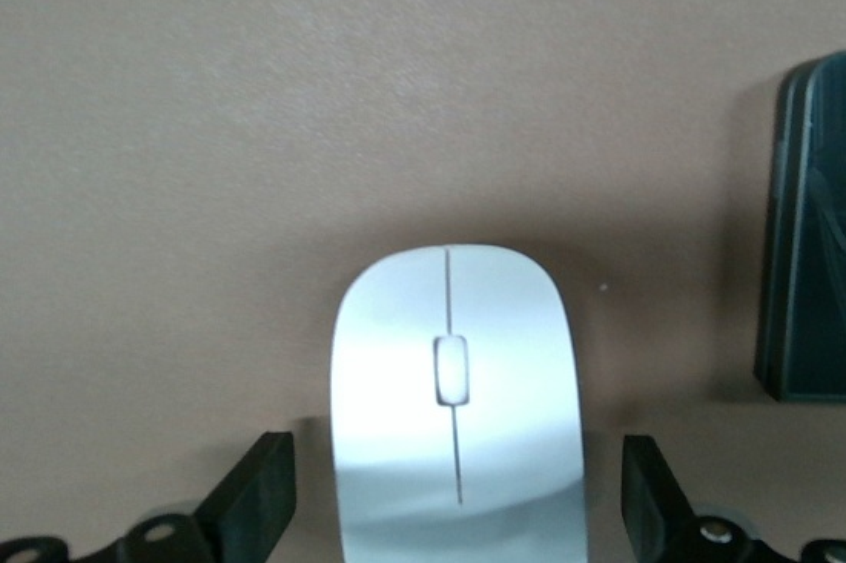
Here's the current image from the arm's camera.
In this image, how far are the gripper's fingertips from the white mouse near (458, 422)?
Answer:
35 mm.
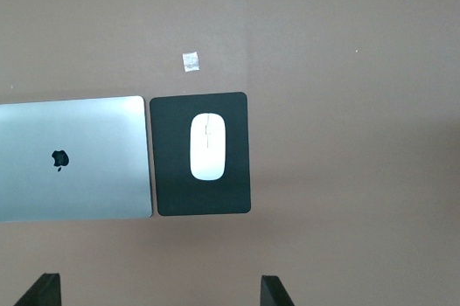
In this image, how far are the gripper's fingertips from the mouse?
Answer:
419 mm.
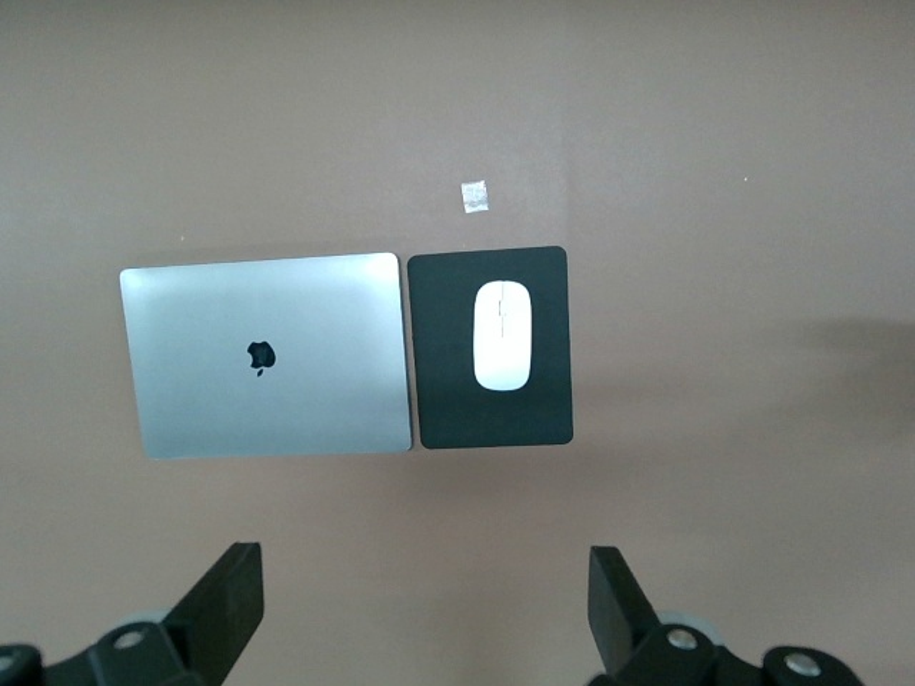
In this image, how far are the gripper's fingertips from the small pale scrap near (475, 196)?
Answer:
447 mm.
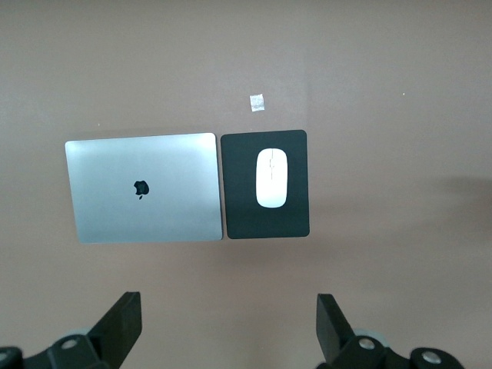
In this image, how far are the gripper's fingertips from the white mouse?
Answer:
418 mm.
